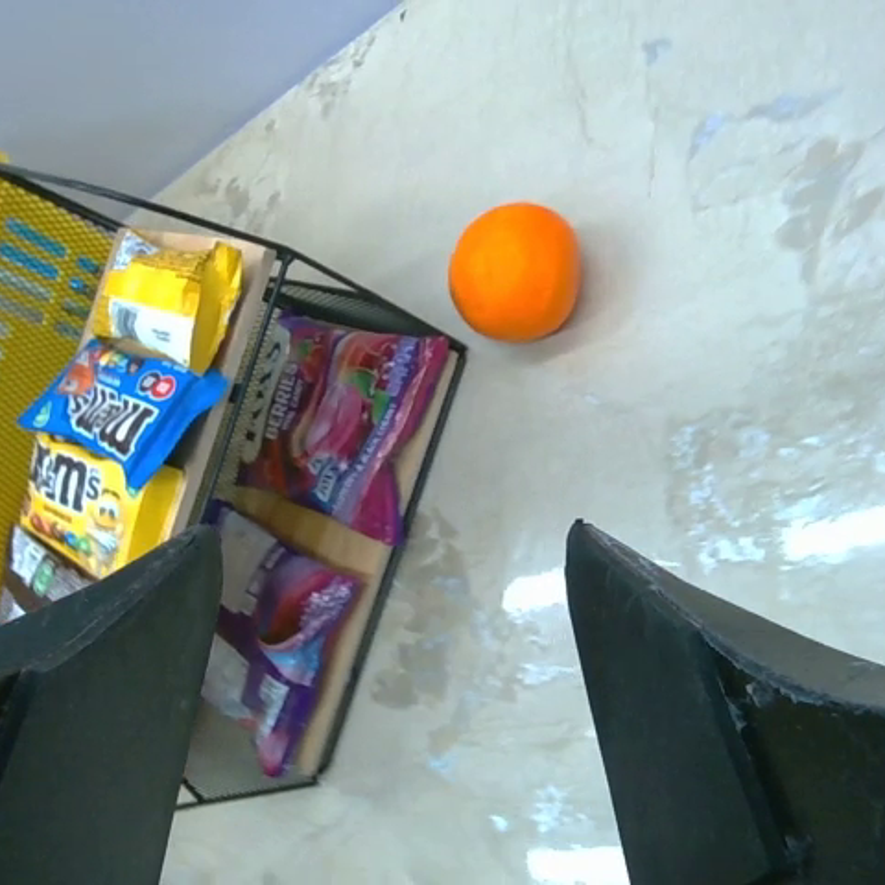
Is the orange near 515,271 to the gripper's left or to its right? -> right
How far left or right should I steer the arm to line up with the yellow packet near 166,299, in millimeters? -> 105 millimeters to the left
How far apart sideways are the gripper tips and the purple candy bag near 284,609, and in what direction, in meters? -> 0.069 meters to the left
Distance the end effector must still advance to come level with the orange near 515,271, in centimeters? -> 23.1 centimeters
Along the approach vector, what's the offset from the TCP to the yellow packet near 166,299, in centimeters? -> 18.8 centimeters
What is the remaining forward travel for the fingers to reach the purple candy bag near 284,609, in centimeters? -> 13.4 centimeters
